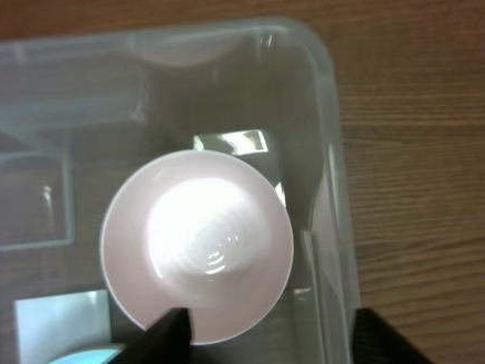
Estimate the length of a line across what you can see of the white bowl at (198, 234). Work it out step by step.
Physical size ~ 12.1 cm
Edges: (106, 216), (289, 274)
Size in the image = sqrt((289 - 106)**2 + (274 - 216)**2) = 192 px
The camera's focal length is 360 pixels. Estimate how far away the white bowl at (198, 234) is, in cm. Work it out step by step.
Depth = focal length * physical size / size in the image = 360 * 12.1 / 192 = 22.7 cm
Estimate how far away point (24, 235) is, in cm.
28.4
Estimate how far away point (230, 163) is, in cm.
23.2
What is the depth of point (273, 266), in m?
0.229
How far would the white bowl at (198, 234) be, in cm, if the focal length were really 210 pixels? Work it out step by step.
Depth = focal length * physical size / size in the image = 210 * 12.1 / 192 = 13.2 cm
